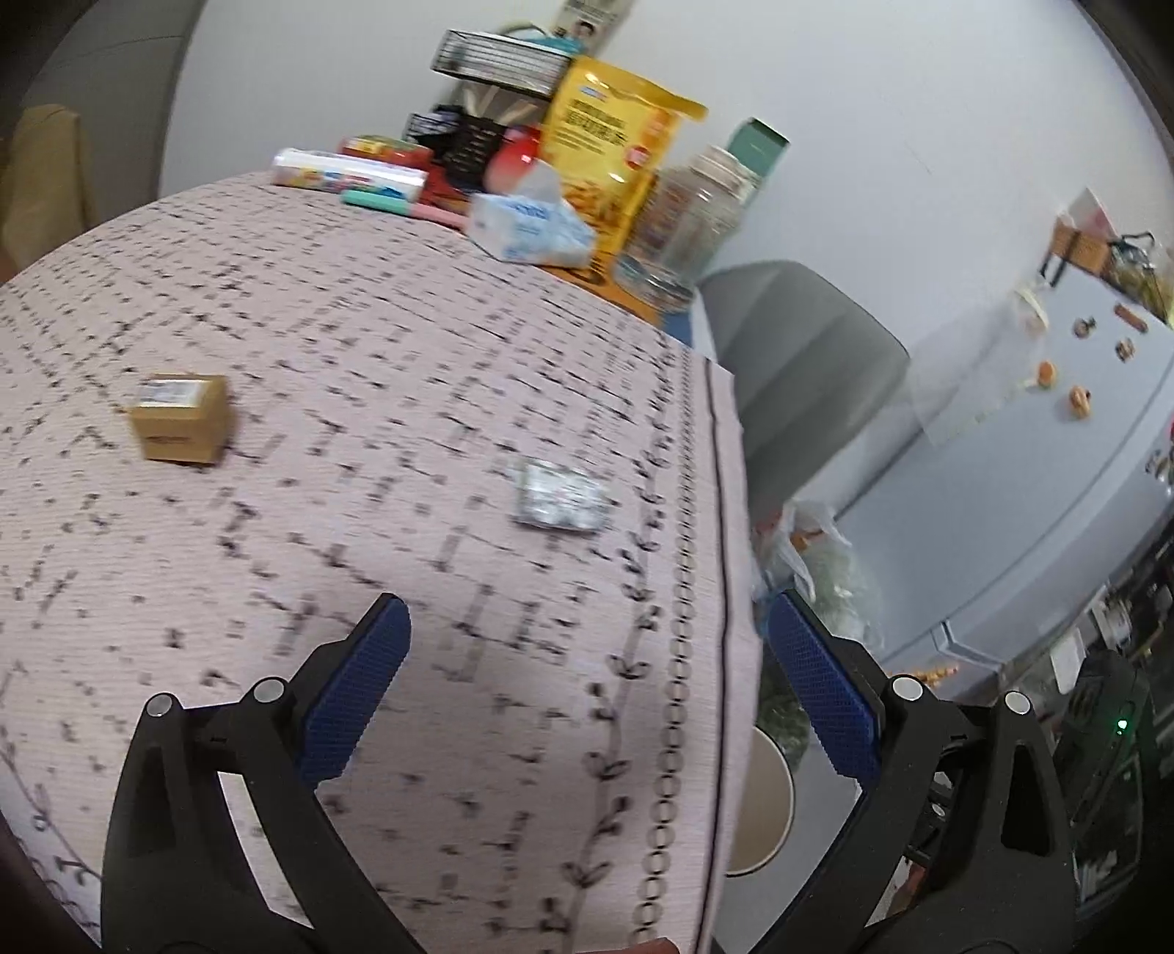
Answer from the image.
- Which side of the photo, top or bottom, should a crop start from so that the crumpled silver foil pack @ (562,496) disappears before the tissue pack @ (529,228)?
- bottom
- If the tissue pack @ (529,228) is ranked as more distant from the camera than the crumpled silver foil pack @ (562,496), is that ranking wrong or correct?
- correct
